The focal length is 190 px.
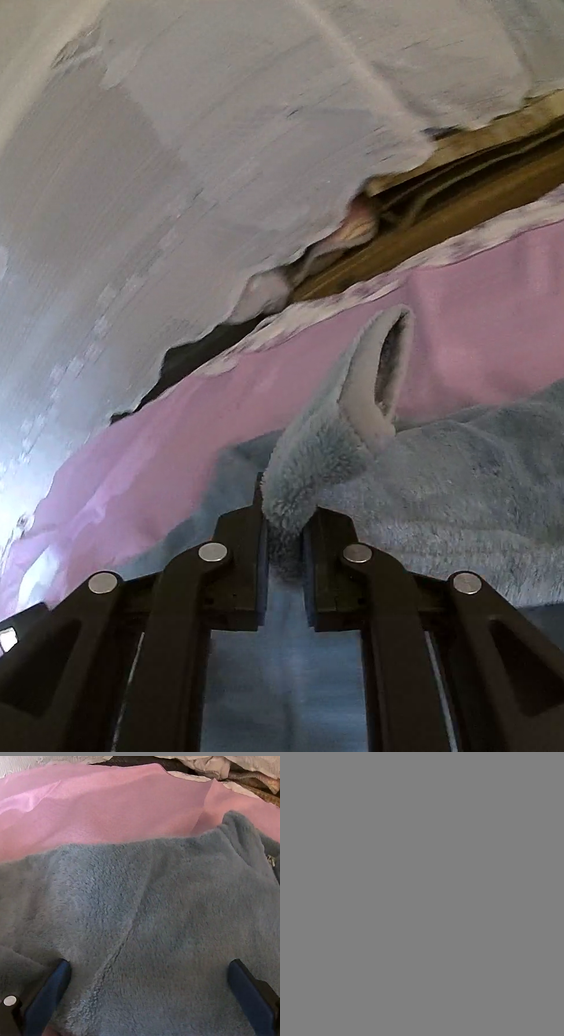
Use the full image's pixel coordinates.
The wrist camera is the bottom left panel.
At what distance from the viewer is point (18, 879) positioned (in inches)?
4.90

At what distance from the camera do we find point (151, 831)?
0.624ft

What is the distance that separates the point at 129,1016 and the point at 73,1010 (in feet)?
0.095

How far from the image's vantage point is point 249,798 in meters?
0.260

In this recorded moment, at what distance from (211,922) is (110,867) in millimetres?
77

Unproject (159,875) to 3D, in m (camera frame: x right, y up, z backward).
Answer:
(0.014, 0.015, -0.133)

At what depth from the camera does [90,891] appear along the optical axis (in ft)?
0.386

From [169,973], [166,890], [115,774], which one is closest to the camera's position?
[169,973]

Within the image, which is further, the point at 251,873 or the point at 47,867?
the point at 251,873

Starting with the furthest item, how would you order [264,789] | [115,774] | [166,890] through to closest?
[264,789] → [115,774] → [166,890]

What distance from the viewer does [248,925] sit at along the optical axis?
4.53 inches

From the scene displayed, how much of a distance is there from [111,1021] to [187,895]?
0.090 metres

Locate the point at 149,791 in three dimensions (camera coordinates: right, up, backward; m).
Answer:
(0.013, 0.161, -0.259)

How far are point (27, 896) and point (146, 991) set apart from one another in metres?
0.099

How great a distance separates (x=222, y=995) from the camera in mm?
87

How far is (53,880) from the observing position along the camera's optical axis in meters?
0.122

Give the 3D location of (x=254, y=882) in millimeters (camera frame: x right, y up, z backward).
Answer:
(100, 14, -144)

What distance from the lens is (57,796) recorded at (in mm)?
242

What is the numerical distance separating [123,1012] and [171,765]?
0.503 meters

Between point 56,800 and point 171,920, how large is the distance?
0.249 m

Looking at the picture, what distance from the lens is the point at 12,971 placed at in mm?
80

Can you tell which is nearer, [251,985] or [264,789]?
[251,985]

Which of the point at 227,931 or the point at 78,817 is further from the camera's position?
the point at 78,817
